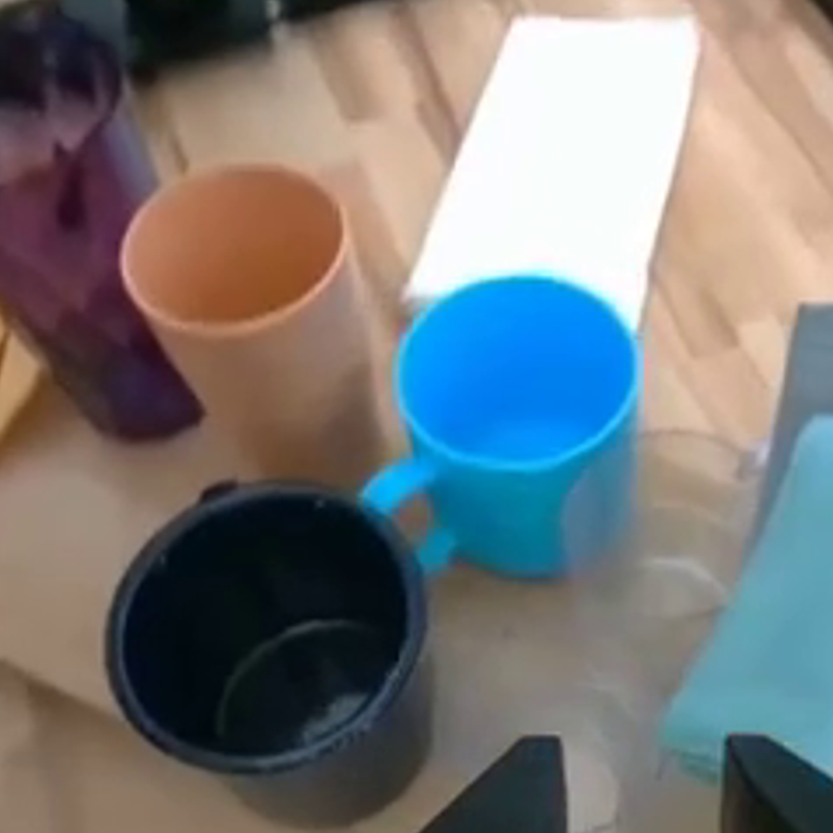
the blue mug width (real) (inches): 3.4
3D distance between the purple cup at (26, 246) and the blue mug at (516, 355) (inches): 7.0
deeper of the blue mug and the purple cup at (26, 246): blue mug
